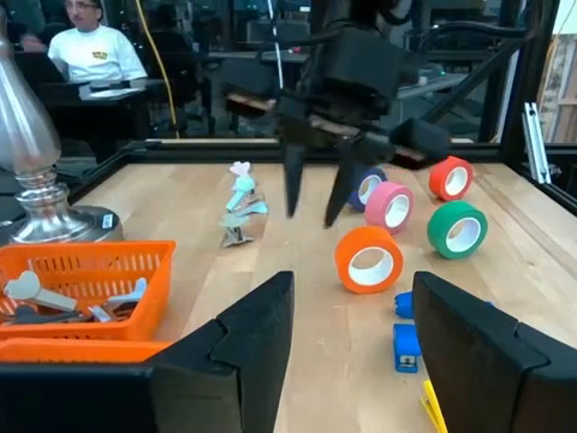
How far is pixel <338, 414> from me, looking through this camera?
26.2 centimetres

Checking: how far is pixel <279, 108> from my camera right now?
29.3 centimetres

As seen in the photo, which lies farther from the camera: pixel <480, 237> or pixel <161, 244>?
Pixel <480, 237>

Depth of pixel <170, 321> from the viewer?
35.4 centimetres

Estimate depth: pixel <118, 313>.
35.6 centimetres

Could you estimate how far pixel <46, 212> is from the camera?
40.2 centimetres

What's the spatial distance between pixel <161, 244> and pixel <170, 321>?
6.9 centimetres

